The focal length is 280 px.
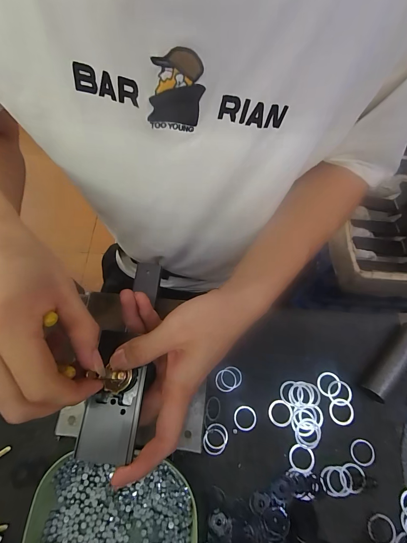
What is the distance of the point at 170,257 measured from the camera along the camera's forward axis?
1.265 feet

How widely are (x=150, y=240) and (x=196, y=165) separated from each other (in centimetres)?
12.7

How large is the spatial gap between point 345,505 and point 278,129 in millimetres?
356

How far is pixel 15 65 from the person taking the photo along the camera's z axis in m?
0.21

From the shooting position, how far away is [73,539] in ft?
0.87

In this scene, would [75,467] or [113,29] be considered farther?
[75,467]

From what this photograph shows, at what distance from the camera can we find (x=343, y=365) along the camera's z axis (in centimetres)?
32.3

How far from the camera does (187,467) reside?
11.22 inches

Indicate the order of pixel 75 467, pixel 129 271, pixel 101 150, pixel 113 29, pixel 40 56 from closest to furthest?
pixel 113 29
pixel 40 56
pixel 101 150
pixel 75 467
pixel 129 271

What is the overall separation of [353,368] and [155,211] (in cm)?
28.3

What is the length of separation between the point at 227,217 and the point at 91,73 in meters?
0.18

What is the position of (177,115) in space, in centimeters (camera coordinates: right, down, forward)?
(-2.1, -12.3, 22.4)

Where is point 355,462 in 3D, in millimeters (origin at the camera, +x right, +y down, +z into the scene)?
(155, 195, 290)

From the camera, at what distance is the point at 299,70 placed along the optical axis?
199 mm

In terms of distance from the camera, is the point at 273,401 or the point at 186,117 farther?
the point at 273,401

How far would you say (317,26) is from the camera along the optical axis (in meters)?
0.18

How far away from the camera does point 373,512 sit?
274mm

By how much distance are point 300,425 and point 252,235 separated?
0.699 feet

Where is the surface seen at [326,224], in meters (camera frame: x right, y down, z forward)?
(0.138, -0.053, 0.319)

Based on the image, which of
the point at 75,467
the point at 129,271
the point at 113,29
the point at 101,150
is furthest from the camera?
the point at 129,271

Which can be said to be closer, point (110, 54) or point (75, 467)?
point (110, 54)

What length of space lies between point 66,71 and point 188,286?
348mm

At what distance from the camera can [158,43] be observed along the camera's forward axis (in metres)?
0.18
